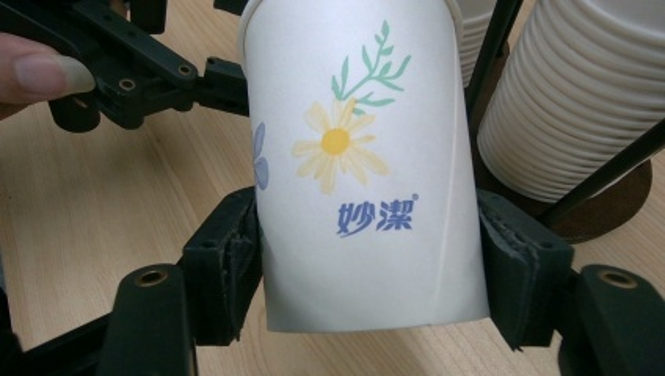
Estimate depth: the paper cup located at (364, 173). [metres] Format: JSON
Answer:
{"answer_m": 0.072}
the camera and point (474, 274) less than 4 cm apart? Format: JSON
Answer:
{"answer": false}
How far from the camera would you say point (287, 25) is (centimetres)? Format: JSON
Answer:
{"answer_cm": 7.6}
